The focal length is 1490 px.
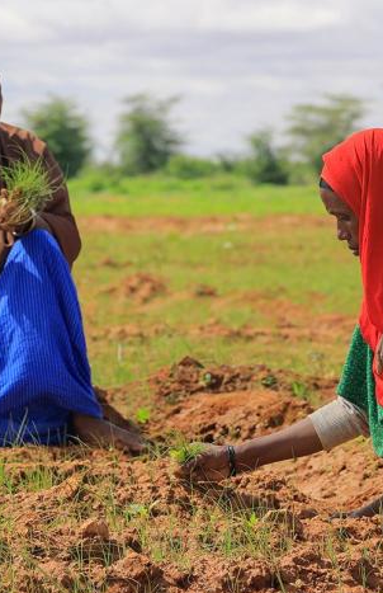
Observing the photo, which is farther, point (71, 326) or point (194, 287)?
point (194, 287)

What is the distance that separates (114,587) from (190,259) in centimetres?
1251

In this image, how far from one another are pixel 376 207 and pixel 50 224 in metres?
1.94

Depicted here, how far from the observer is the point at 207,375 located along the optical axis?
294 inches

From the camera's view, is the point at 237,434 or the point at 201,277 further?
the point at 201,277

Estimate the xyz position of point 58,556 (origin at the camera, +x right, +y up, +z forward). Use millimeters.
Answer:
(-401, -784, 4569)

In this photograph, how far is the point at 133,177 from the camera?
127 feet

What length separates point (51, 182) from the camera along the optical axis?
20.5 feet

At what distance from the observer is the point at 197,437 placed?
6.47 meters

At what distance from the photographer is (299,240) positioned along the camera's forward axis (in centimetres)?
1905

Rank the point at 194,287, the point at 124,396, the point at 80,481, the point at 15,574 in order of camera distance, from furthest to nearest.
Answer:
1. the point at 194,287
2. the point at 124,396
3. the point at 80,481
4. the point at 15,574

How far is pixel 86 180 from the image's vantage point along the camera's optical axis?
34.7 meters

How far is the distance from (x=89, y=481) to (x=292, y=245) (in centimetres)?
1308

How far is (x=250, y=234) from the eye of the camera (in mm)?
20256

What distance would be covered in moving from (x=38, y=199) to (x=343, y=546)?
6.94ft

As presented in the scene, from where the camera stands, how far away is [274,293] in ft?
44.2

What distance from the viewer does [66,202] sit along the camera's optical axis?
6.39 metres

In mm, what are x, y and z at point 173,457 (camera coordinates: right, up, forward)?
(-65, -569, 5332)

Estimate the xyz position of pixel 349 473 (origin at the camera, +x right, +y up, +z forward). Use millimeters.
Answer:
(634, -706, 6056)

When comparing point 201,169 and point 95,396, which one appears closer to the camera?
point 95,396

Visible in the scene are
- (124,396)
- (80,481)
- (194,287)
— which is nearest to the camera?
(80,481)

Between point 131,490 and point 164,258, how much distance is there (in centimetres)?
1174

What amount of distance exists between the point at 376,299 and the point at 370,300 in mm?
22
